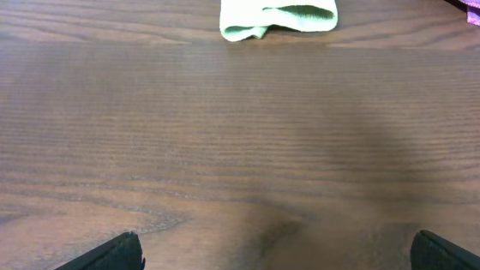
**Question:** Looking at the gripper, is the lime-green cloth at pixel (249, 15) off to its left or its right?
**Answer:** Easy: left.

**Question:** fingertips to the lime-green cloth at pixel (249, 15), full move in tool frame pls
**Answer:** You'd move 0.9 inches to the left, 3.2 inches up and 9.2 inches forward.

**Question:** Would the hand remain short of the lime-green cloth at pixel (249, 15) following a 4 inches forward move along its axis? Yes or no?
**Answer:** yes

